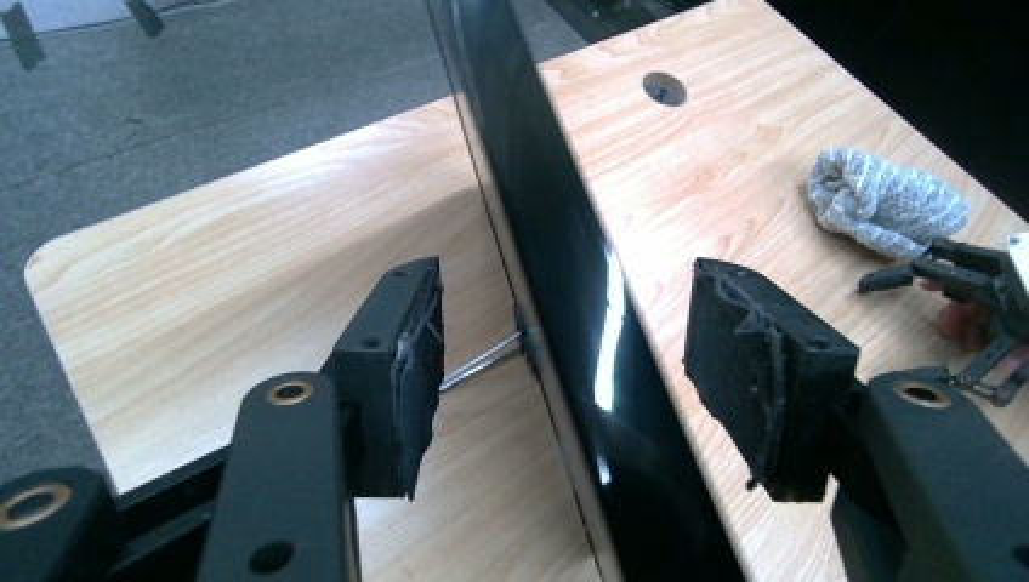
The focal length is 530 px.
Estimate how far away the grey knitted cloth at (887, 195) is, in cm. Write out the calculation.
Physical size ≈ 7.1 cm
Edges: (871, 247), (897, 167)
Size in the image = √((897 - 871)² + (247 - 167)²) = 84 px
Depth = focal length · physical size / size in the image = 530 · 7.1 / 84 = 44.8 cm
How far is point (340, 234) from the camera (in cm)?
39.1
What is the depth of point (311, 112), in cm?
126.5
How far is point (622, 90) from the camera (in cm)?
52.8
